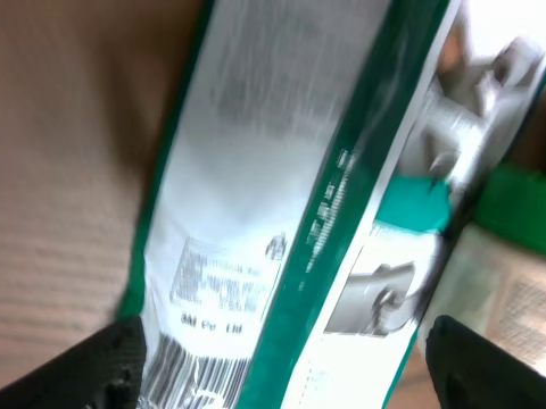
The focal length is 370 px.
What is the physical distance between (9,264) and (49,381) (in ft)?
0.30

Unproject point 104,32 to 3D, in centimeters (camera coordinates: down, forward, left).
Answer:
(-5.5, 11.8, 5.3)

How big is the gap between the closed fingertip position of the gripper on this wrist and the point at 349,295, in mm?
59

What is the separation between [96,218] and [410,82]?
121 millimetres

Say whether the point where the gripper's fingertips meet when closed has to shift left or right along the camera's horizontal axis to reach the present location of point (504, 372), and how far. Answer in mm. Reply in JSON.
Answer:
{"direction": "right", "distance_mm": 40}

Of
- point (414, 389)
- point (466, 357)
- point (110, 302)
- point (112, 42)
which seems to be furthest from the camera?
point (414, 389)

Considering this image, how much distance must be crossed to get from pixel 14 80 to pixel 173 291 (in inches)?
3.44

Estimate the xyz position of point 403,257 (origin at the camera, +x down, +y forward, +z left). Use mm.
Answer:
(21, 145, -52)

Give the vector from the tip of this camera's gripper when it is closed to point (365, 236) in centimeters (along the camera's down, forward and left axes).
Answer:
(-2.2, 4.4, -3.3)

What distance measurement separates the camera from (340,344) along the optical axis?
155 millimetres

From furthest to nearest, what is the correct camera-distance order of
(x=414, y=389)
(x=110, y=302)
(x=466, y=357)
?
(x=414, y=389)
(x=110, y=302)
(x=466, y=357)

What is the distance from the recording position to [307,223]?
13.8cm

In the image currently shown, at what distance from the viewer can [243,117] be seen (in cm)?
12.7

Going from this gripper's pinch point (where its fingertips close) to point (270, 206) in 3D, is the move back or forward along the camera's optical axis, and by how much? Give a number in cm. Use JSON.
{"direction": "forward", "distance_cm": 4.1}

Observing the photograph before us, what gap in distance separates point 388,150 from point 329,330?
7.6cm

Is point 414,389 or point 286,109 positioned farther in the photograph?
point 414,389

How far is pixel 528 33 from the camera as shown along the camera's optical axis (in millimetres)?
136

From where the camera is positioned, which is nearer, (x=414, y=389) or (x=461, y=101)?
(x=461, y=101)

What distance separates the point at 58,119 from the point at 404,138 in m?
0.12

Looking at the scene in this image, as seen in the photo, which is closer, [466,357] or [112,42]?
[466,357]

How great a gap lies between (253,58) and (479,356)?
0.344 feet

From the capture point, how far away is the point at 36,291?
0.14m

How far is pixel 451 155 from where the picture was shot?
13.9 cm

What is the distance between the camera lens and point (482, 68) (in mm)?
134

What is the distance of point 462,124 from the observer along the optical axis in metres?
0.14

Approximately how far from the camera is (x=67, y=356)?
0.230ft

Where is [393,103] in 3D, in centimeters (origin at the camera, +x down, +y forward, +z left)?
(-3.5, 12.8, -4.2)
